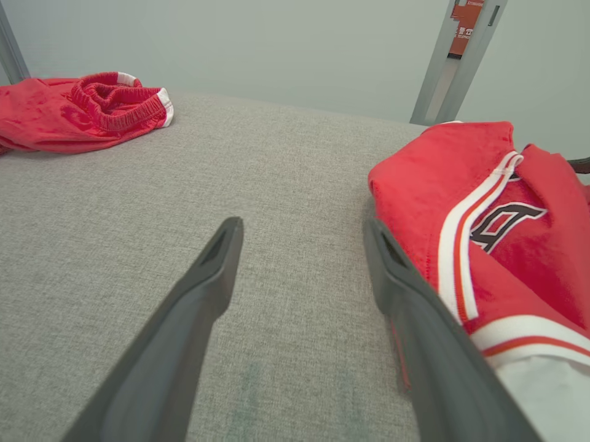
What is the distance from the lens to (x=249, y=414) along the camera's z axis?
148 millimetres

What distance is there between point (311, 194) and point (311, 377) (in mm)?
145

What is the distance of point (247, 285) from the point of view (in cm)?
19.3

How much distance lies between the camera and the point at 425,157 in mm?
239

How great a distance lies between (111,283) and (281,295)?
0.352 feet

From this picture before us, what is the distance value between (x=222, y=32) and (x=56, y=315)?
25.22 inches

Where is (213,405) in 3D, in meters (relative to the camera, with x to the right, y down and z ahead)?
(-0.040, 0.091, 0.149)

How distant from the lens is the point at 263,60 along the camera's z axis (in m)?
0.648

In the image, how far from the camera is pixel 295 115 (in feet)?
1.268

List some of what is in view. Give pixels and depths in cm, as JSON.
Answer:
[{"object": "garment", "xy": [515, 245], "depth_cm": 18.5}]

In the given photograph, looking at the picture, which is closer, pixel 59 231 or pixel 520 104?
pixel 59 231

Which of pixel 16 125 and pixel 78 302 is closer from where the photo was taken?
pixel 78 302

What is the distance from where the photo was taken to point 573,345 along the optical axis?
5.14 inches

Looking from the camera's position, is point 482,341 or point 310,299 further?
point 310,299

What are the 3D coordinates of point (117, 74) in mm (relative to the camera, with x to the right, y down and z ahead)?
(-208, -173, 342)

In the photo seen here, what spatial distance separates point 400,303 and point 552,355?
107mm

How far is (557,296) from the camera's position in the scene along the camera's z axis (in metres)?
0.166

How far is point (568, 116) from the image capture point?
0.637 m
